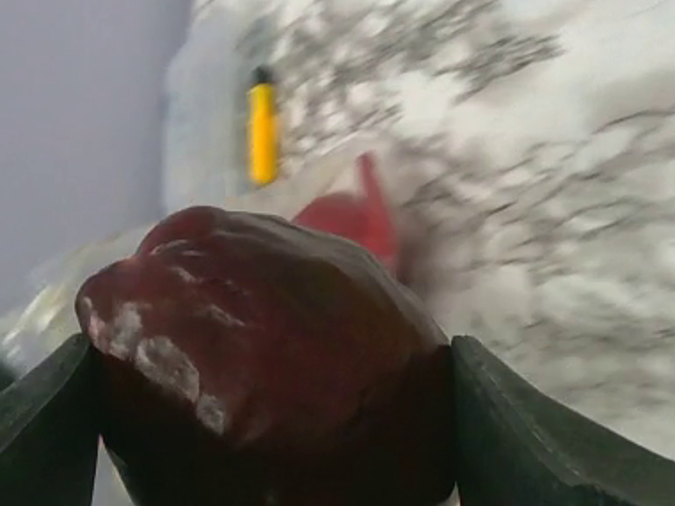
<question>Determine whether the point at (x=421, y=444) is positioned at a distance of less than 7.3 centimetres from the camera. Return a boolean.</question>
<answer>False</answer>
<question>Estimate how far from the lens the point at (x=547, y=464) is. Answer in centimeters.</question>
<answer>7.9 centimetres, roughly.</answer>
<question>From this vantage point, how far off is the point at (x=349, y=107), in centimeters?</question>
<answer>Maybe 48.1 centimetres.</answer>
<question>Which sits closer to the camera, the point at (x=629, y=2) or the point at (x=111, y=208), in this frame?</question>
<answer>It looks like the point at (x=629, y=2) is nearer.</answer>
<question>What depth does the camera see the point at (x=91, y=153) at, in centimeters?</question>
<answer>About 79.9 centimetres from the camera.</answer>
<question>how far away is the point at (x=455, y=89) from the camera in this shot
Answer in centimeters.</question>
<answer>It's about 38.9 centimetres away.</answer>
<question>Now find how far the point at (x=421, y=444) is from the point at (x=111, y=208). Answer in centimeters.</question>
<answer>The distance is about 75.3 centimetres.</answer>
